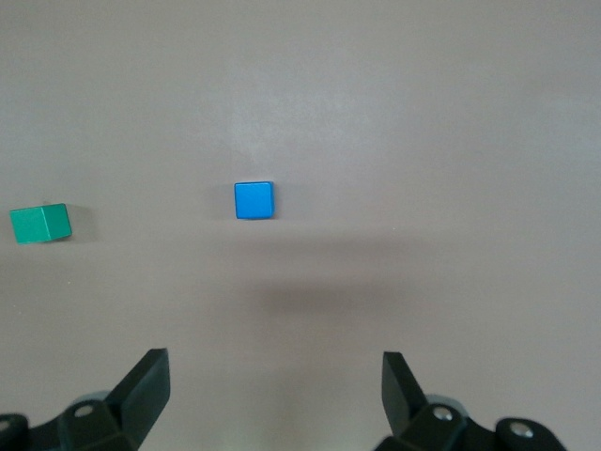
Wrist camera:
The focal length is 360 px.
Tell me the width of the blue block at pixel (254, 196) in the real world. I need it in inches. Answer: Around 2.1 inches
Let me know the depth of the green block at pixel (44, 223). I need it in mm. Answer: Around 514 millimeters
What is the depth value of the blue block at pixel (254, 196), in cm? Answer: Around 50.6 centimeters
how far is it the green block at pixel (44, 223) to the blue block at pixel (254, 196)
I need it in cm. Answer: Around 30.3 centimeters
